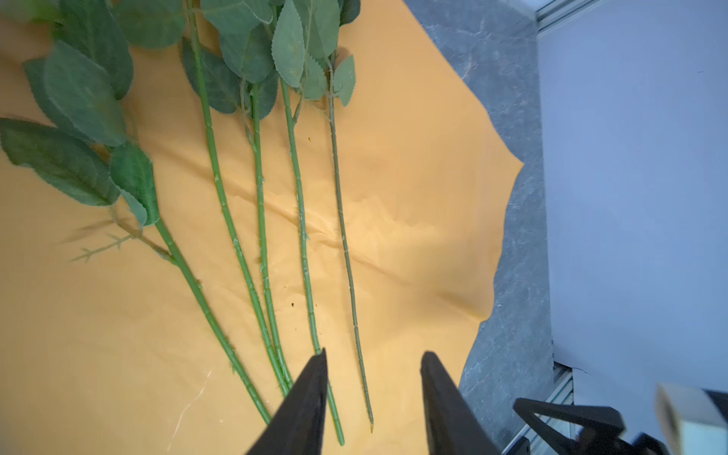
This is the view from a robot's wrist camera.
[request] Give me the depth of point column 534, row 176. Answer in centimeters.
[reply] The depth is 48.1 centimeters.
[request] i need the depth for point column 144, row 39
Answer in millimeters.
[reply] 169 millimeters from the camera.
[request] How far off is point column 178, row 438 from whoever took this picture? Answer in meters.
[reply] 0.190 meters from the camera.
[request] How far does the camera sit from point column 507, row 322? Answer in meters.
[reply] Around 0.433 meters.
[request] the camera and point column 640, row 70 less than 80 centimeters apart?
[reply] Yes
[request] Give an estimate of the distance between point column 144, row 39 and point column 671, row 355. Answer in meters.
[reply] My estimate is 0.822 meters.
